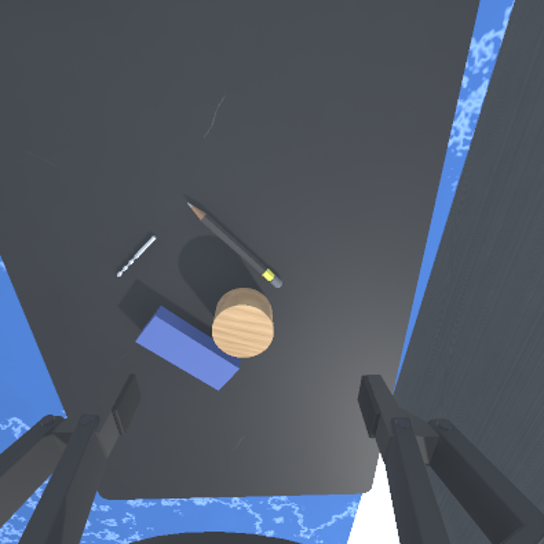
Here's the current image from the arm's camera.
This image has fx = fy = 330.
Q1. Where along the depth axis is the cylinder @ (243, 322), counting from the camera, in centimeters? Return JSON.
A1. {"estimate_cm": 26.1}

Q2. What's the straight distance from the block @ (187, 349) over to the cylinder @ (243, 322), in centimeters? Return JSON.
A2. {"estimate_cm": 6.3}

Q3. Tell which is farther away: point (543, 2) or the block @ (187, 349). Return JSON.
A3. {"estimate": "point (543, 2)"}

Q4. Say which is more distant from the camera: point (314, 524) or point (356, 86). Return JSON.
A4. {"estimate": "point (314, 524)"}

Q5. Distance of the pencil @ (237, 247) from the lens, in centimeters? Return JSON.
A5. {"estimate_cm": 26.5}

Q6. How far away from the viewer does point (157, 272) sit, in centimeters? Return JSON.
A6. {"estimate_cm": 27.7}

Q7. i need the depth for point (194, 507)
Report lengths in centimeters. Return JSON.
A7. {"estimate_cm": 39.9}

Q8. Which is the far one, point (340, 404) or point (373, 148)? Return JSON.
A8. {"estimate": "point (340, 404)"}

